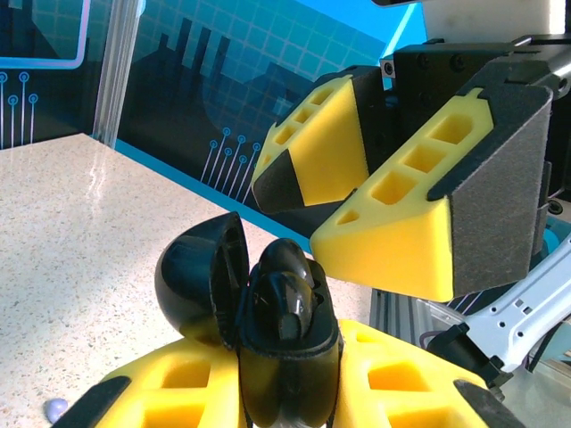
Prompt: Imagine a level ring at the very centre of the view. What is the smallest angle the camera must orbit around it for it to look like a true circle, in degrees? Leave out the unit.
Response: 63

